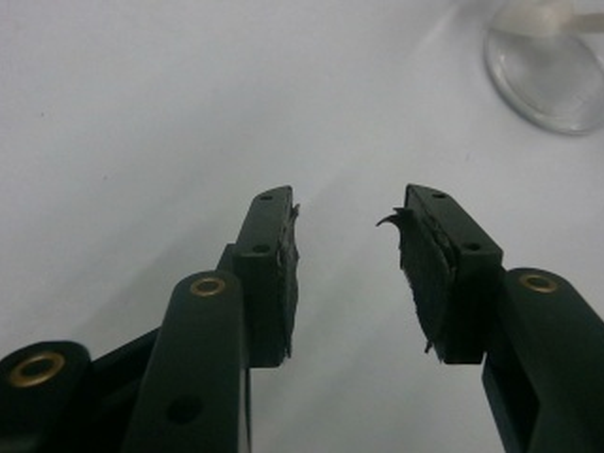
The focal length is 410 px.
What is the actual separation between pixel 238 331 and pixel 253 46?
149 millimetres

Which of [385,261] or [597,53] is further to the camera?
[597,53]

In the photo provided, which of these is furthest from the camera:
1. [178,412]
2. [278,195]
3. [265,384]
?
[265,384]

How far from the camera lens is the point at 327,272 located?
0.152m

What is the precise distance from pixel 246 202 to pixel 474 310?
10.0cm

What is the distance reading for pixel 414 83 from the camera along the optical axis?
0.610 feet

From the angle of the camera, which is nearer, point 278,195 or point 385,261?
point 278,195

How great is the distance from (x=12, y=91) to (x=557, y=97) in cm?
23.8

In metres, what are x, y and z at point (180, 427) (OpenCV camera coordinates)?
(-0.014, 0.024, 0.048)

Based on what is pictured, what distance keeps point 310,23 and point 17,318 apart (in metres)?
0.163

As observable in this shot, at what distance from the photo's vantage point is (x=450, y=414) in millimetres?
142

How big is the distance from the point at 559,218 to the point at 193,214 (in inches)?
6.14

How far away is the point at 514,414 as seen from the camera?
0.063 m

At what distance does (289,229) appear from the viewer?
3.75 inches

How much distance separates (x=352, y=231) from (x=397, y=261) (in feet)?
0.069

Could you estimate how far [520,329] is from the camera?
62 mm

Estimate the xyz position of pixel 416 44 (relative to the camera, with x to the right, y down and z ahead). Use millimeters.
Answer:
(55, -88, 193)

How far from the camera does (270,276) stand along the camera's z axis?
0.078m

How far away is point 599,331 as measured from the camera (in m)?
0.059

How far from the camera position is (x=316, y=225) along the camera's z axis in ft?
0.516

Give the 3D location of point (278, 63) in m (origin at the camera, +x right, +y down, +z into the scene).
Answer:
(-0.010, -0.071, 0.177)

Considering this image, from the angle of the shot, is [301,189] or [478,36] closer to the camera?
[301,189]

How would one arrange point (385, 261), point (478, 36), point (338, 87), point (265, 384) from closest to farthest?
point (265, 384)
point (385, 261)
point (338, 87)
point (478, 36)
